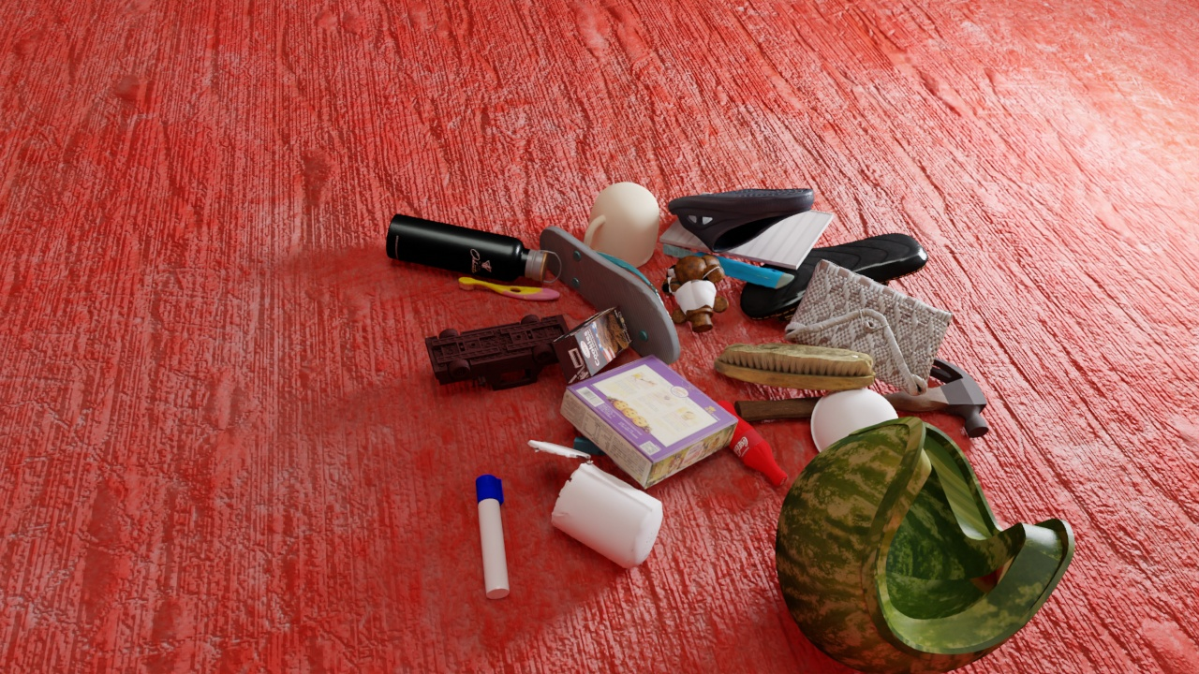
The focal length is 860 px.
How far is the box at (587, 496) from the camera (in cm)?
90.1
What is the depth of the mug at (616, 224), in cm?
119.6
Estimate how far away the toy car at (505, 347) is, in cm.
103.3
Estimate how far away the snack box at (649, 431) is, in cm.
97.5
